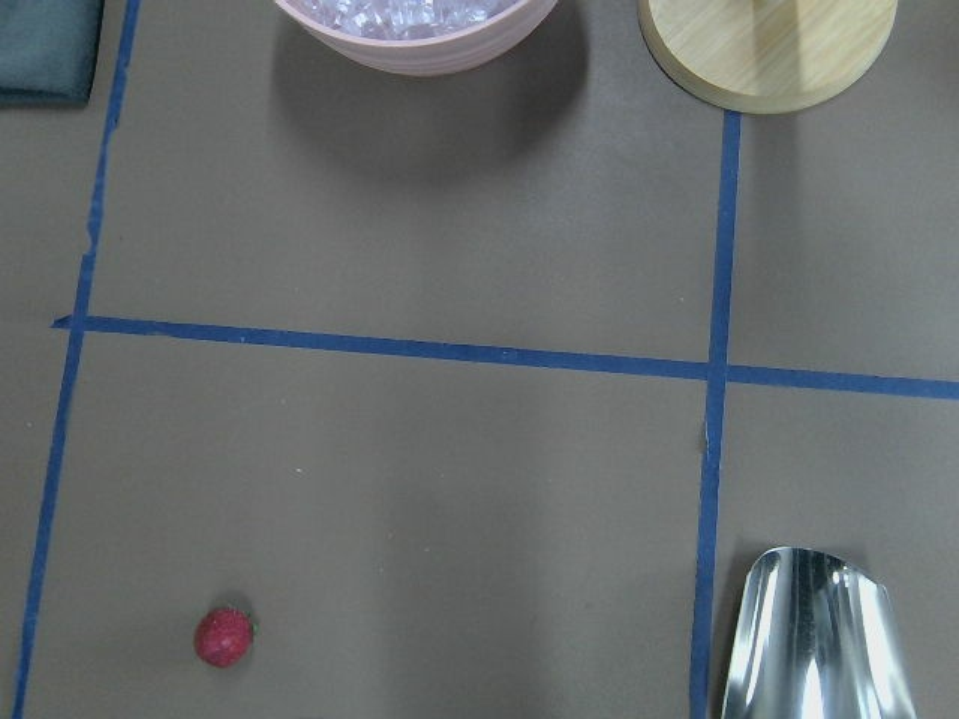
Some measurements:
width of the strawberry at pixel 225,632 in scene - 0.03 meters.
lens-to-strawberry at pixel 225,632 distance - 0.39 meters.
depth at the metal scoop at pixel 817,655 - 0.36 meters.
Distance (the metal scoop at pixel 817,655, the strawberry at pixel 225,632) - 0.32 meters.
